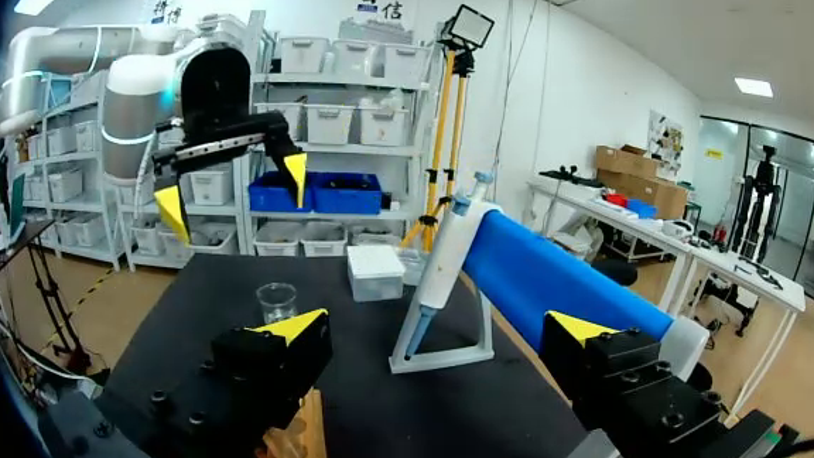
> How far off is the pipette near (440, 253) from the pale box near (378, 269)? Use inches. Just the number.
12.6
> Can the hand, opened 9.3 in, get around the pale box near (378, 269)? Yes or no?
Yes.
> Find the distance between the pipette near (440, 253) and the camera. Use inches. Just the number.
11.3
